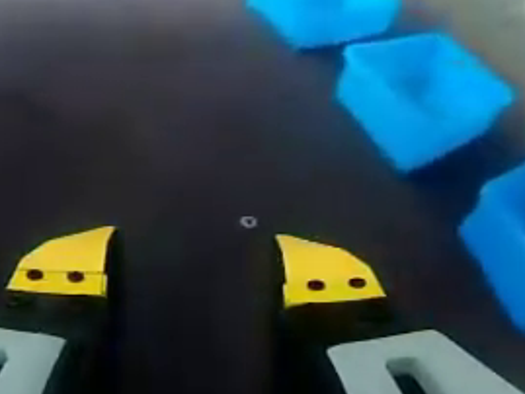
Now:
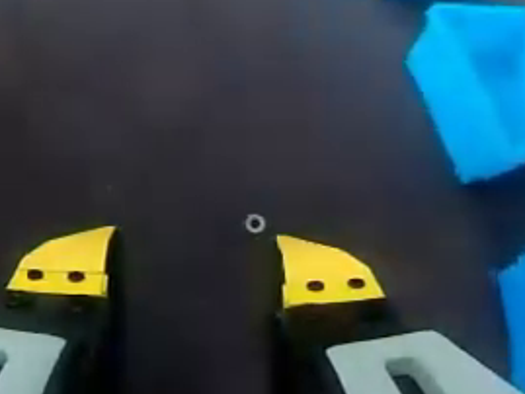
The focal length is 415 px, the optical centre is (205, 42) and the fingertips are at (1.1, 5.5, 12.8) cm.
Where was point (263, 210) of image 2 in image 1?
[254, 213]
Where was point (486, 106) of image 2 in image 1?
[411, 113]
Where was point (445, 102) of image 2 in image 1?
[375, 118]
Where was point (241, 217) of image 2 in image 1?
[235, 218]
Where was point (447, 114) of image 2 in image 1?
[379, 126]
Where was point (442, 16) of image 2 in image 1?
[356, 54]
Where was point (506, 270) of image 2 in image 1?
[463, 222]
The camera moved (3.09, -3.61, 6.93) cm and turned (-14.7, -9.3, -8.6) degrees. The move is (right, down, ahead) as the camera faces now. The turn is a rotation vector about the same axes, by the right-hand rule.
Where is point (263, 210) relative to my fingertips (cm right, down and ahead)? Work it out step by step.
Match in image 1: (254, 213)
Lens distortion: large, but it has little effect on this depth
Without the rotation = (254, 213) rotated by (14.7, 9.3, 8.6) degrees = (301, 111)
Parallax in y = 111 - 210 = -99 px
Pixels from centre = 111 - 42 = 69 px
Depth = (focal length × move down - pixels from centre × move ahead) / parallax = (415 × (-3.61) - 69 × 6.93) / (-99) = (-1498.15 - 478.17) / (-99) = -1976.32 / (-99) = 20.0 cm
Right of the camera ≈ 3.0 cm
Down from the camera ≈ 8.7 cm
Offset = (right, down, depth) - fingertips = (3.0, 8.7, 20.0) - (1.1, 5.5, 12.8) = (1.9, 3.2, 7.2) cm
Between the fingers? no
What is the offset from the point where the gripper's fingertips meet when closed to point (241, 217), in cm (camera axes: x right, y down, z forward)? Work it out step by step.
Match in image 1: (235, 218)
Lens distortion: large, but it has little effect on this depth
Without the rotation = (235, 218) rotated by (14.7, 9.3, 8.6) degrees = (282, 112)
Parallax in y = 112 - 217 = -105 px
Pixels from centre = 112 - 42 = 70 px
Depth = (focal length × move down - pixels from centre × move ahead) / parallax = (415 × (-3.61) - 70 × 6.93) / (-105) = (-1498.15 - 485.1) / (-105) = -1983.25 / (-105) = 18.9 cm
Right of the camera ≈ 1.7 cm
Down from the camera ≈ 8.5 cm
Offset = (right, down, depth) - fingertips = (1.7, 8.5, 18.9) - (1.1, 5.5, 12.8) = (0.6, 3.0, 6.1) cm
Between the fingers? no
